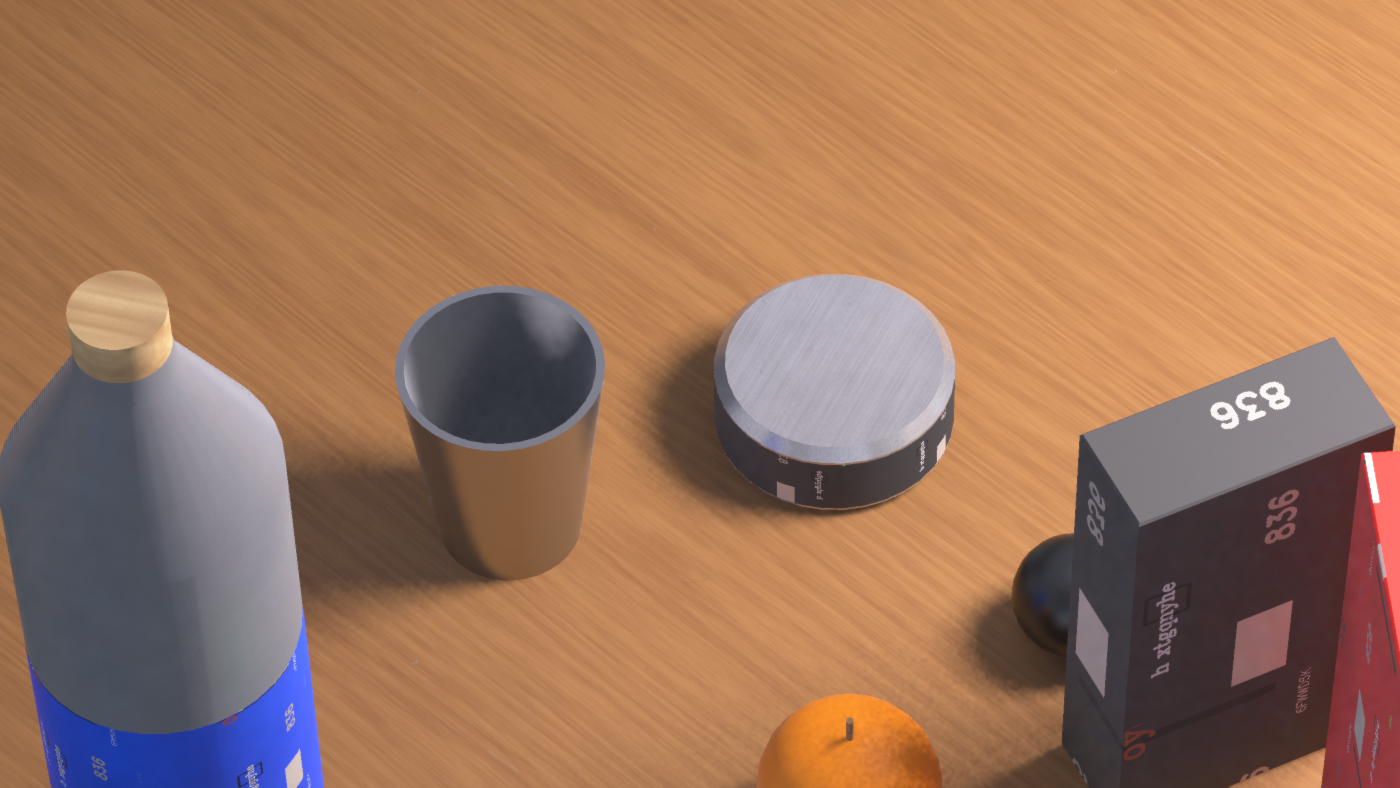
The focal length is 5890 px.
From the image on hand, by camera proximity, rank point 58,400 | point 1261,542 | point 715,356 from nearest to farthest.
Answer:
point 58,400 < point 1261,542 < point 715,356

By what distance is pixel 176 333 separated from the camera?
2.125 m

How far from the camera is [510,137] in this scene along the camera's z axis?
7.150 ft

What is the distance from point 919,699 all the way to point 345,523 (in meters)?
0.215

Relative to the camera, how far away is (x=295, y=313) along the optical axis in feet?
6.987

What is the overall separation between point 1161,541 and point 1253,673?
0.343 ft

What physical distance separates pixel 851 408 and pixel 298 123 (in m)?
0.262

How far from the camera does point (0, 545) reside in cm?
206.8

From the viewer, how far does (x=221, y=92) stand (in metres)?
2.195

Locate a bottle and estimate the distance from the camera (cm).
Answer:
(156, 563), 176.5 cm

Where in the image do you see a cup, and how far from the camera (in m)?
[503,424], 2.066 m

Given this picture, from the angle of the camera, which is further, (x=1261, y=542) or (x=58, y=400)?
(x=1261, y=542)

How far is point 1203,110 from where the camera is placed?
7.159 ft

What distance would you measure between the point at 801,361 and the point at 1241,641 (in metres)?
0.219

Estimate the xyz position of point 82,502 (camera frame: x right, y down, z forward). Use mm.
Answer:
(-185, 32, 1759)

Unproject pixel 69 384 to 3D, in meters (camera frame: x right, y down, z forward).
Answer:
(-0.188, -0.003, 1.752)

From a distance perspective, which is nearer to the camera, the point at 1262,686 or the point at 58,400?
the point at 58,400

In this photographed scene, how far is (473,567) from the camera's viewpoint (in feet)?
6.737

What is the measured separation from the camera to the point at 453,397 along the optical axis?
2046 millimetres
